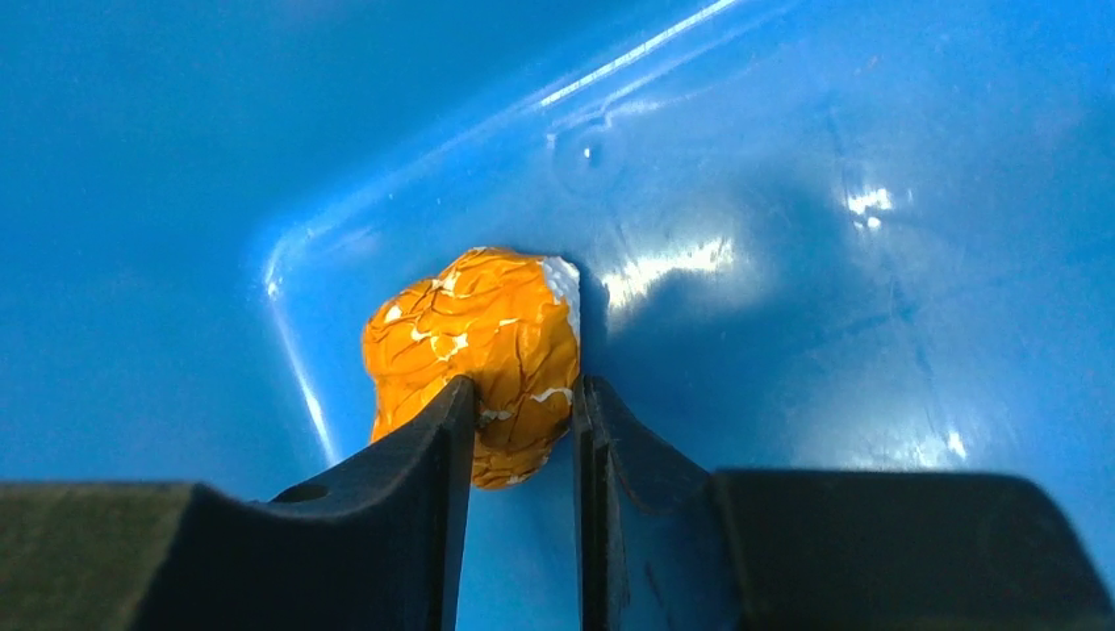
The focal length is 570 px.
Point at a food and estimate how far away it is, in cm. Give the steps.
Pixel: (481, 322)
Edges: (367, 368), (579, 368)
Span in the image = 579 - 367 = 212 px
Actual span ~ 5.7 cm
Depth = focal length * actual span / span in the image = 570 * 5.7 / 212 = 15.3 cm
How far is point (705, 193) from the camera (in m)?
0.140
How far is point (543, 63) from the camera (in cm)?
14.6
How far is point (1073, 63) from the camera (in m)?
0.113
